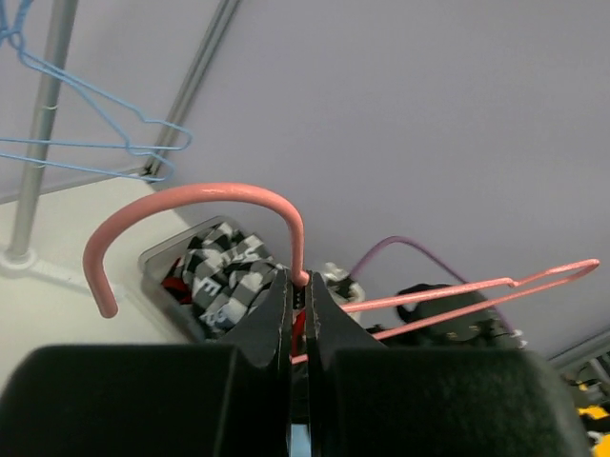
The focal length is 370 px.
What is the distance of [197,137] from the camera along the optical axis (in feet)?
3.203

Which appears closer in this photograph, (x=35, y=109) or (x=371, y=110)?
(x=35, y=109)

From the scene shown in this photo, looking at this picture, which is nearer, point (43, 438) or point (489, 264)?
point (43, 438)

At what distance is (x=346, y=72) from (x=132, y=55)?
1.405ft

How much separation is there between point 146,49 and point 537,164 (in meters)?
0.785

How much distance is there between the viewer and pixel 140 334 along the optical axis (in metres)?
0.698

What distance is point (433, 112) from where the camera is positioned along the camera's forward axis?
0.715 metres

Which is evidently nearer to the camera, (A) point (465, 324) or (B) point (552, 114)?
(A) point (465, 324)

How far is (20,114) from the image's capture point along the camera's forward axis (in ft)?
2.075

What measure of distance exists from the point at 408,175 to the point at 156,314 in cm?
58.8

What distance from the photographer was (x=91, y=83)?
69.6 centimetres

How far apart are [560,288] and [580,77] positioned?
0.385 metres

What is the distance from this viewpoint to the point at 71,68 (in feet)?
2.109

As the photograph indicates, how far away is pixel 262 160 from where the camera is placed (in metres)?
0.915

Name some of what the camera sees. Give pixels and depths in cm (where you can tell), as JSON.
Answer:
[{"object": "container", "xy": [157, 252], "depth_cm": 74.7}, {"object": "pink hanger", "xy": [219, 189]}, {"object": "check shirt", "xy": [224, 276], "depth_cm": 75.5}]

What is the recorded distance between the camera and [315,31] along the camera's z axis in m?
0.764

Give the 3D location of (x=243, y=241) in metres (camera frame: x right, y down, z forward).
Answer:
(-0.149, 0.022, 0.883)

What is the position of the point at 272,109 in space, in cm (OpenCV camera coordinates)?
(-8.0, -28.4, 86.2)
